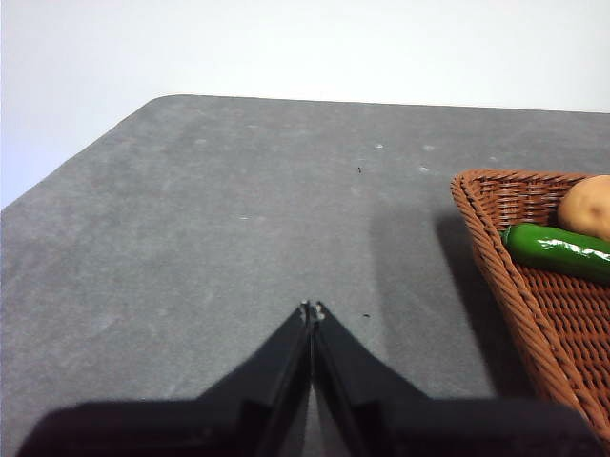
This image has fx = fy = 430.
depth from camera for point (480, 428)
Measure in cm. 5.2
please estimate depth for the wicker basket seen at (515, 276)
Measure in cm. 24.6
camera-to-point (137, 253) minus camera-to-point (300, 407) in cm? 25.1
I want to know how far the wicker basket seen at (515, 276) is from point (300, 407). Measure in cm. 18.3
Please report the distance between the lens and point (512, 366). Measure in cm. 26.9
How far away does point (397, 321) sit from the point where this was shot in cm? 30.0
